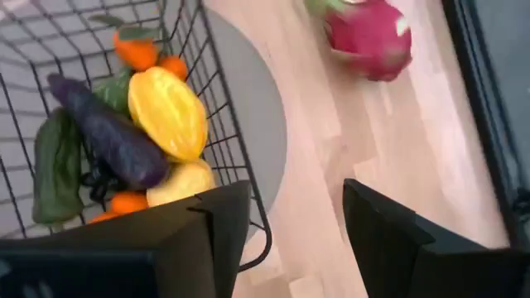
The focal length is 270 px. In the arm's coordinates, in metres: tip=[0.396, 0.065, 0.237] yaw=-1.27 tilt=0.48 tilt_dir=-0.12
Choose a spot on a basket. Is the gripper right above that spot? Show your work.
Basket: pixel (52, 41)
Spot straight below the gripper: (233, 178)
Error right in the picture: about -0.208 m
Error up in the picture: about 0.154 m
Picture right, in the arm's axes = (cos(yaw), sin(yaw)) = (cos(-1.27), sin(-1.27)) = (0.296, -0.955)
Picture up, in the arm's axes = (-sin(yaw), cos(yaw)) = (0.955, 0.296)
Move = error right * picture right + error up * picture up = -0.208 * (0.296, -0.955) + 0.154 * (0.955, 0.296) = (0.086, 0.244) m
Target = tip + move = (0.396, 0.065) + (0.086, 0.244) = (0.482, 0.309) m
Distance to move = sqrt(0.086^2 + 0.244^2) = 0.259 m
Lined up (within 0.02 m)? 0.259 >= 0.02, so no
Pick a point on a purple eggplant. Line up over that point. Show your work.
Purple eggplant: pixel (122, 144)
Spot straight below the gripper: (233, 178)
Error right in the picture: about -0.108 m
Error up in the picture: about 0.033 m
Picture right, in the arm's axes = (cos(yaw), sin(yaw)) = (cos(-1.27), sin(-1.27)) = (0.296, -0.955)
Picture up, in the arm's axes = (-sin(yaw), cos(yaw)) = (0.955, 0.296)
Move = error right * picture right + error up * picture up = -0.108 * (0.296, -0.955) + 0.033 * (0.955, 0.296) = (0.000, 0.113) m
Target = tip + move = (0.396, 0.065) + (0.000, 0.113) = (0.396, 0.178) m
Distance to move = sqrt(0.000^2 + 0.113^2) = 0.113 m
Lined up before the move (within 0.02 m)? 0.113 >= 0.02, so no
